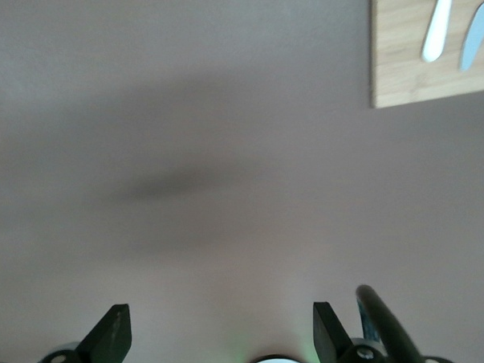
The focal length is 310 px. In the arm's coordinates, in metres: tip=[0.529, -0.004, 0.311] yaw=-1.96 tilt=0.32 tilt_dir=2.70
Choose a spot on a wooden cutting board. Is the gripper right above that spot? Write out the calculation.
Wooden cutting board: pixel (404, 79)
Where the gripper would land: (235, 143)
Offset right in the picture ≈ 0.220 m
Offset up in the picture ≈ 0.087 m
Picture right, in the arm's axes = (cos(yaw), sin(yaw)) = (cos(-1.96), sin(-1.96)) = (-0.379, -0.925)
Picture up, in the arm's axes = (-sin(yaw), cos(yaw)) = (0.925, -0.379)
Move = offset right * picture right + offset up * picture up = 0.220 * (-0.379, -0.925) + 0.087 * (0.925, -0.379) = (-0.003, -0.236) m
Target = tip + move = (0.529, -0.004) + (-0.003, -0.236) = (0.526, -0.240) m
Distance to move = sqrt((-0.003)^2 + (-0.236)^2) = 0.236 m
Lined up (within 0.02 m)? 0.236 >= 0.02, so no
